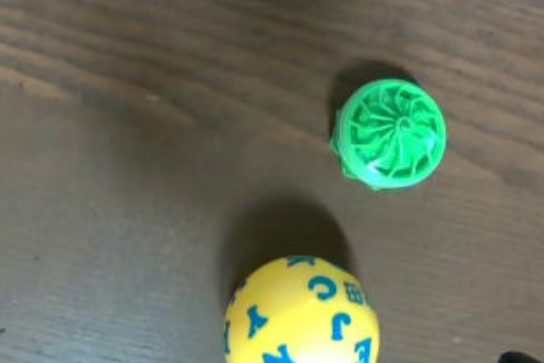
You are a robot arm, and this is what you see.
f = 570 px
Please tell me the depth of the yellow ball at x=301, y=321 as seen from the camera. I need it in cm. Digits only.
21.9
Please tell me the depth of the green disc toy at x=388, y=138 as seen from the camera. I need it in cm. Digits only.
26.4
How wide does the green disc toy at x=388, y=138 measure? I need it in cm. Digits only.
5.3
